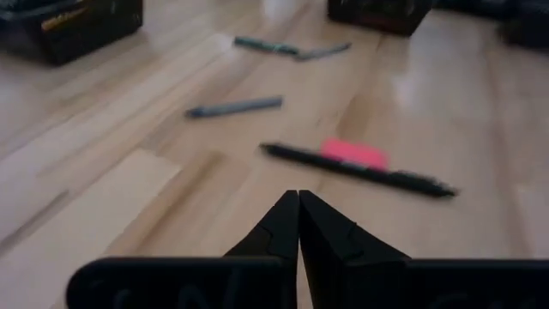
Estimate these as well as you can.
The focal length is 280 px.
How far forward along the gripper's pointing direction does the grey crayon sit relative to the gripper's fingertips?
about 158 millimetres
Is the closest approach of the TCP's axis to the grey crayon within 30 millimetres?
no
Advance the TCP 140 millimetres along its approach direction: would it remain short of the black pen?
no
By how much should the gripper move forward to bring its tips level with the pink eraser?
about 107 millimetres
Should the TCP slide left or right to align with the pink eraser?
right
